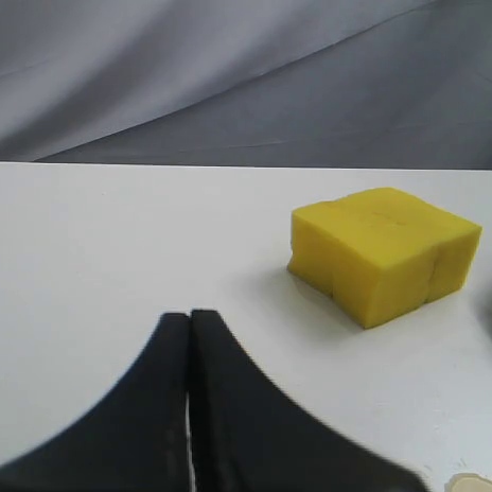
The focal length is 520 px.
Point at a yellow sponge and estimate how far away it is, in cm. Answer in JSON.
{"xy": [384, 252], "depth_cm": 39.2}
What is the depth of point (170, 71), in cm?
113.8
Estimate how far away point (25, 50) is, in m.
1.056
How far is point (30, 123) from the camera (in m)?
1.127
